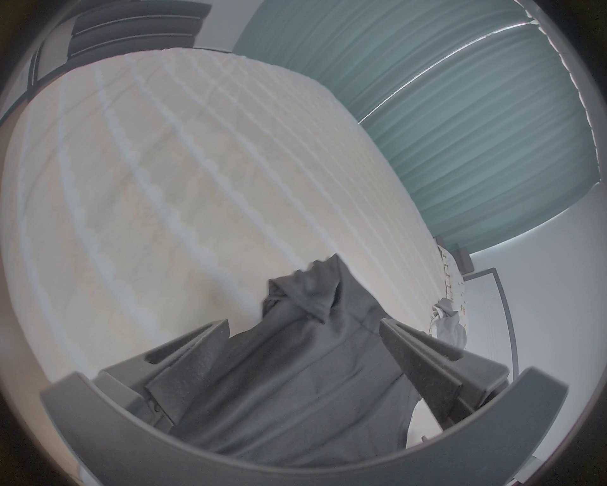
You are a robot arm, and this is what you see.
Which has the larger distance to the camera, pixel (322, 135) or pixel (390, 141)? Answer: pixel (390, 141)
I need to know: is pixel (283, 192) nearer the camera than pixel (298, 317) is? True or false? Answer: false
Hey, which is nearer the camera, pixel (394, 158) or pixel (161, 194)? Answer: pixel (161, 194)
Find the depth of pixel (311, 101). Answer: 0.516 m
how far is it pixel (283, 192) to pixel (394, 158) Answer: 1.422 m
